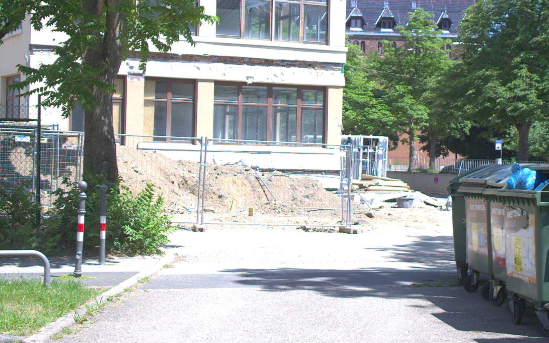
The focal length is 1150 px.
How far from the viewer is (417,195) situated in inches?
1896

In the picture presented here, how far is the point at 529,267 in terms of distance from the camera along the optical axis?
9952 mm

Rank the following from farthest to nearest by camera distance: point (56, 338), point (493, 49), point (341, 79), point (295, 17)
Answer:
point (493, 49), point (295, 17), point (341, 79), point (56, 338)

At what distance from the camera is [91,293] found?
38.4 feet

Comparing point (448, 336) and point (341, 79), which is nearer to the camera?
point (448, 336)

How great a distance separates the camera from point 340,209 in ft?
115

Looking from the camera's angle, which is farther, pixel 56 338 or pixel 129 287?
pixel 129 287

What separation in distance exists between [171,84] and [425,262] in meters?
31.9

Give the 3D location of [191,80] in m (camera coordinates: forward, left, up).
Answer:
(45.11, 3.28, 3.55)

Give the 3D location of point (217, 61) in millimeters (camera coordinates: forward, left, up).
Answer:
(45259, 2239, 4322)

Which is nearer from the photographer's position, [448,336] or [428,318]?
[448,336]

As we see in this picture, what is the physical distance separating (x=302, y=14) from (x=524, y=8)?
11273mm

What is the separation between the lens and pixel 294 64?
4665 cm

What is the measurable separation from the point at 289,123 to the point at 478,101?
9.80 m

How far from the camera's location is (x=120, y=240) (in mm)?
15851

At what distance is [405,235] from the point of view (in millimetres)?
26622

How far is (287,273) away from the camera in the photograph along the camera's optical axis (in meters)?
16.1

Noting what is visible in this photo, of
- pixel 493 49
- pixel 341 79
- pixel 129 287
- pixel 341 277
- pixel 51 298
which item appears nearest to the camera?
pixel 51 298

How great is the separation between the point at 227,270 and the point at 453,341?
22.0 feet

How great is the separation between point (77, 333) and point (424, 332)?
3156 millimetres

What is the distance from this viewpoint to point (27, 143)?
29412 millimetres

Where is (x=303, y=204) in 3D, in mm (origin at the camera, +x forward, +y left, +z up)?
(34552, -868, -994)

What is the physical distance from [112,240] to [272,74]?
31.6 m
